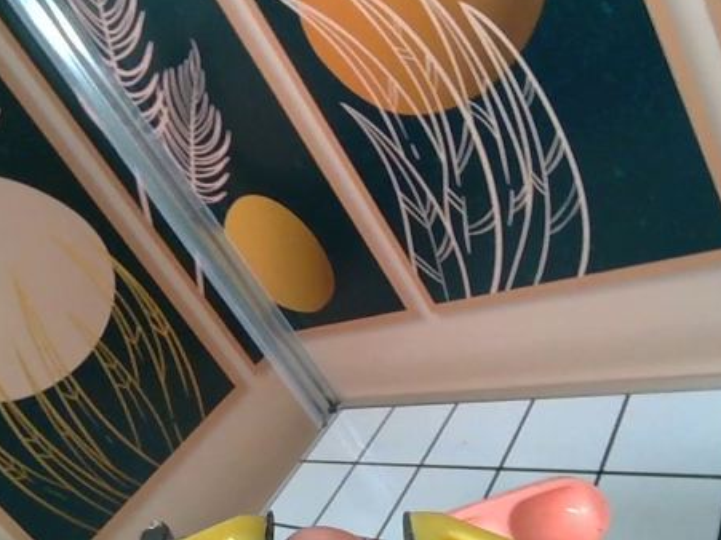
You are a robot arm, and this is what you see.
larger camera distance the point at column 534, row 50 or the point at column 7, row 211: the point at column 7, row 211
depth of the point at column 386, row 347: 81.8cm
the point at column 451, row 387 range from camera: 79.2cm
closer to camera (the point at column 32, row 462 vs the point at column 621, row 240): the point at column 621, row 240
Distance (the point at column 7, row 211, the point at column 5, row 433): 24.9cm
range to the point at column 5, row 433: 64.7cm
